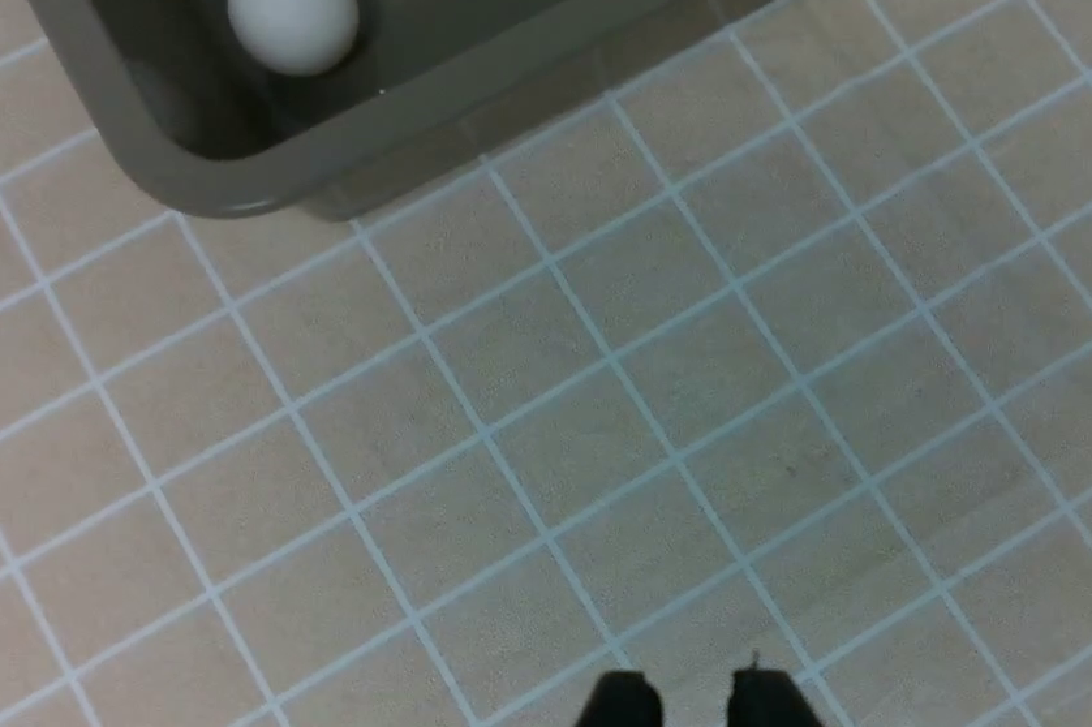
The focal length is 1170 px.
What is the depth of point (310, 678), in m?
0.357
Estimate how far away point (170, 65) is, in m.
0.341
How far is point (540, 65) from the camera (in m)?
0.308
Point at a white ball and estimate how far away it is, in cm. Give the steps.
Position in the image: (308, 31)
Opposite edges: (233, 28), (356, 28)
Span in the image = 356 − 233 = 123 px
Actual span ≈ 3.8 cm
Distance from the camera = focal length × actual span / span in the image = 1170 × 3.8 / 123 = 36.1 cm
